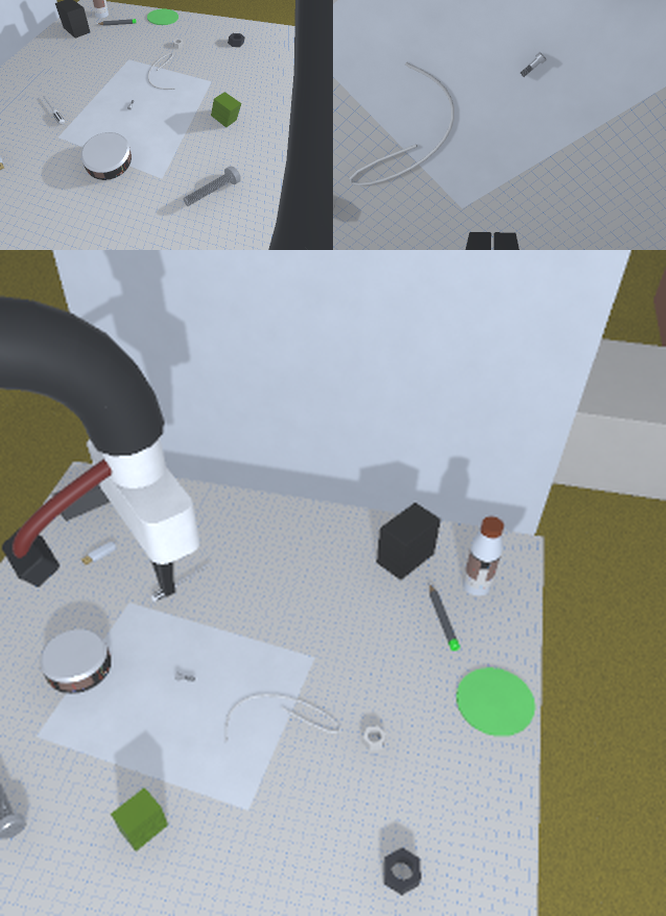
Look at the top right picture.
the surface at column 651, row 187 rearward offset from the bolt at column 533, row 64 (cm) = 7.5
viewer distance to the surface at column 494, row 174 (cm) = 40.1
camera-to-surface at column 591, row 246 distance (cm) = 45.2
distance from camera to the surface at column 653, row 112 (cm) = 37.6
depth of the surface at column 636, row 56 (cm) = 34.9
